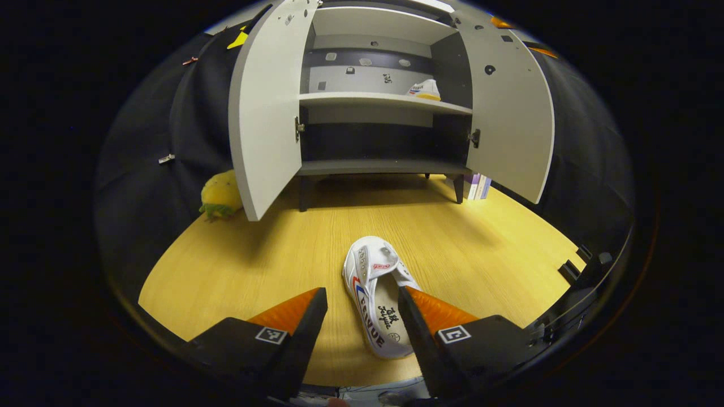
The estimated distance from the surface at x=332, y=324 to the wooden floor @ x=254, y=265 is 19.4 centimetres.
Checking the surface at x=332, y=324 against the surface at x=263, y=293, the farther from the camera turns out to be the surface at x=263, y=293.
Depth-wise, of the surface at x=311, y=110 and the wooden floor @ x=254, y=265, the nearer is the wooden floor @ x=254, y=265.
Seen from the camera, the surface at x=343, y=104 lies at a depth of 46.2 centimetres.
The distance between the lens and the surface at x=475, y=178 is 49.7 centimetres.
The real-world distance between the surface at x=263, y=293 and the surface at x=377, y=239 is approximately 21.9 centimetres.
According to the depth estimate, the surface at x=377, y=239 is 29.3 centimetres from the camera.
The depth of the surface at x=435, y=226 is 40.7 centimetres.
